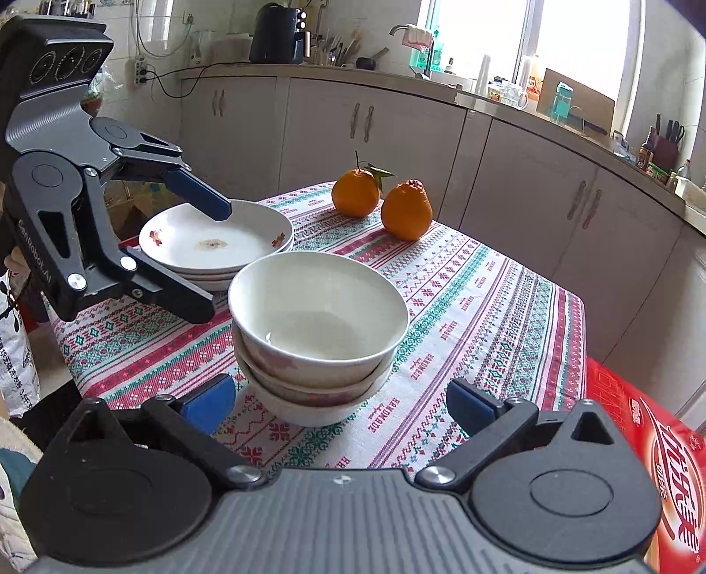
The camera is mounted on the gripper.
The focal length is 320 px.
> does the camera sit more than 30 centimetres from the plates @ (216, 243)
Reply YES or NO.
YES
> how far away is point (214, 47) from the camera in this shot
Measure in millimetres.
1289 millimetres
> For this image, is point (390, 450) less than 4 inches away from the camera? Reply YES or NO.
NO
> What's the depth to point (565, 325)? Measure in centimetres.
39.2 centimetres
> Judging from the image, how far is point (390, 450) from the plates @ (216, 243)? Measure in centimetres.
32.7 centimetres
